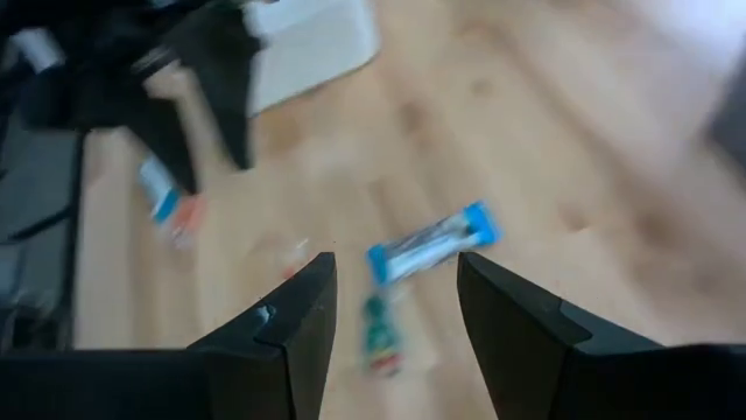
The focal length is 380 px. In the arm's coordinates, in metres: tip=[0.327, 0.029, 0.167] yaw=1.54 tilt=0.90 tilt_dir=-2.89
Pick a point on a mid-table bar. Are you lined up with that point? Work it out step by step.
Mid-table bar: pixel (431, 246)
Where the gripper would land if lowered vertically: (474, 350)
Offset right in the image ≈ -0.019 m
Offset up in the image ≈ 0.070 m
Image right, in the arm's axes = (cos(yaw), sin(yaw)) = (cos(1.54), sin(1.54)) = (0.031, 1.000)
Image up, in the arm's axes = (-sin(yaw), cos(yaw)) = (-1.000, 0.031)
Move = offset right × image right + offset up × image up = -0.019 × (0.031, 1.000) + 0.070 × (-1.000, 0.031) = (-0.071, -0.017) m
Goal = tip + move = (0.327, 0.029) + (-0.071, -0.017) = (0.256, 0.012) m
Length of the move = √((-0.071)² + (-0.017)²) = 0.073 m
Lined up (within 0.02 m)? 0.073 ≥ 0.02, so no
